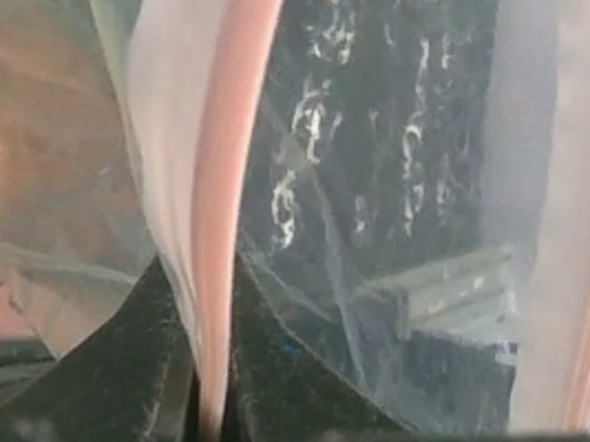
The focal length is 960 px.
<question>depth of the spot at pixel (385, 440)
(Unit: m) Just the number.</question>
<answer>0.04</answer>
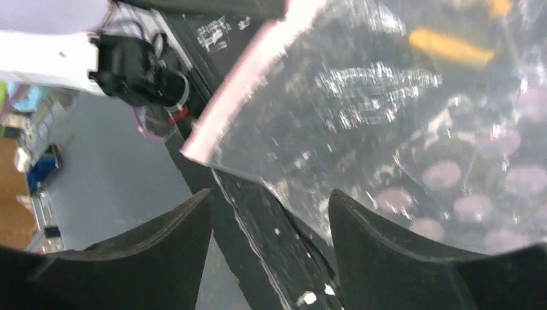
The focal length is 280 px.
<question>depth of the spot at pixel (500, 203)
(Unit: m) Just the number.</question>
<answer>0.27</answer>
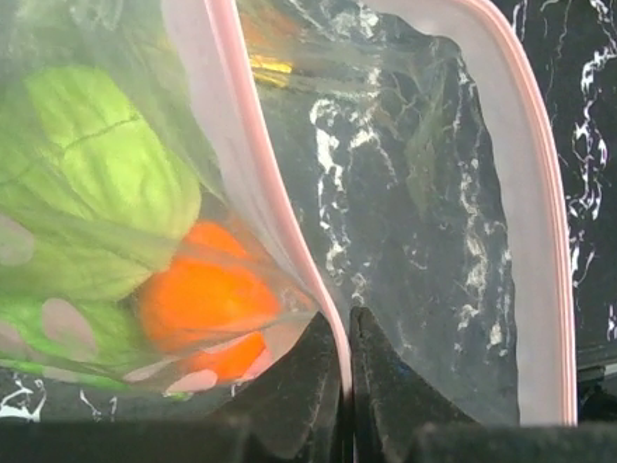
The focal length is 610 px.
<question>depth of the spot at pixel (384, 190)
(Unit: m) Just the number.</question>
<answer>0.46</answer>
